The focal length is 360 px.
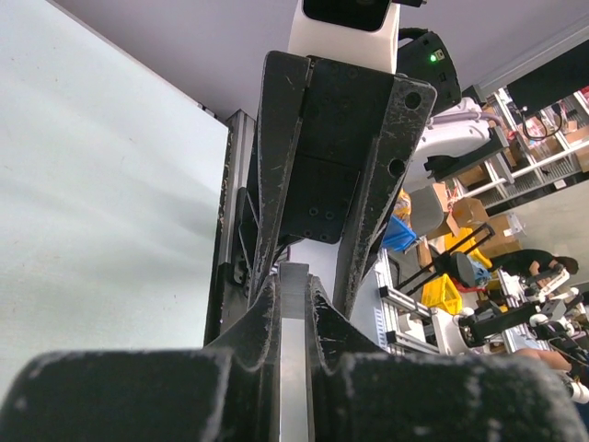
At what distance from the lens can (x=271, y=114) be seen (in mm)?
173

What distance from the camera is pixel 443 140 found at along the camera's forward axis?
1.398ft

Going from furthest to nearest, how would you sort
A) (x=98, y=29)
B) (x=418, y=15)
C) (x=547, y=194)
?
(x=547, y=194) → (x=98, y=29) → (x=418, y=15)

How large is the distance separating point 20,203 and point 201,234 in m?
0.235

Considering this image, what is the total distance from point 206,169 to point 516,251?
3.506m

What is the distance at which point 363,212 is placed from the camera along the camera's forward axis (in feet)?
0.558

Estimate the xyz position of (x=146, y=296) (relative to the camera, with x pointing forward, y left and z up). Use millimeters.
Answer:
(461, 194, -94)

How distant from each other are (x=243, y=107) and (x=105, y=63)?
0.304 meters

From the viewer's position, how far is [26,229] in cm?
39.0

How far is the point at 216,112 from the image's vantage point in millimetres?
811

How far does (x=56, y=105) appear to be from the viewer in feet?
1.543

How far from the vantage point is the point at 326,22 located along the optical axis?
179 millimetres

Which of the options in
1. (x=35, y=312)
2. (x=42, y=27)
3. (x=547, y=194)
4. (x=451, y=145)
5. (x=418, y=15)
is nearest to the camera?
(x=35, y=312)

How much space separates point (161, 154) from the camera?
1.878 feet

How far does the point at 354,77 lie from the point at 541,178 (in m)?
3.682

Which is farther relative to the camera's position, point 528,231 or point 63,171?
point 528,231

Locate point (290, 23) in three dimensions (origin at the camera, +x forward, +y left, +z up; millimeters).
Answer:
(648, 13, 364)

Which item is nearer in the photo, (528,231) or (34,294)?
(34,294)

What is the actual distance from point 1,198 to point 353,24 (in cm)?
41.1

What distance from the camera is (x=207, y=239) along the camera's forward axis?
0.573 m

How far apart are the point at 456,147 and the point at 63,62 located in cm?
55.0

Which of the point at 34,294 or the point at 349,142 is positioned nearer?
the point at 349,142

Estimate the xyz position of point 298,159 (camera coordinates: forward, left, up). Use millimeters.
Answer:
(197, -1, 35)
